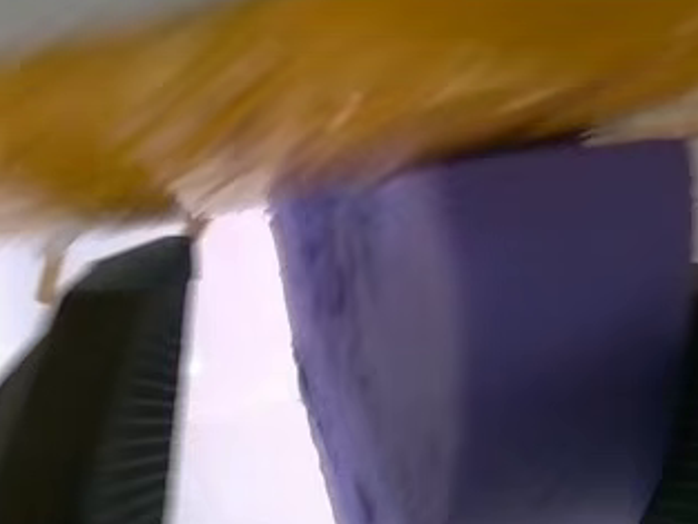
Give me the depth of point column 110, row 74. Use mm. 64
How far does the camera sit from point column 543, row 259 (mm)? 67
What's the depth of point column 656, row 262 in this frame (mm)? 68
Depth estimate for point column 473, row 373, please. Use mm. 69
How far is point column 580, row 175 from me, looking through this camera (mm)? 66
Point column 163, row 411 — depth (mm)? 79
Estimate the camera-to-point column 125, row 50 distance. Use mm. 61
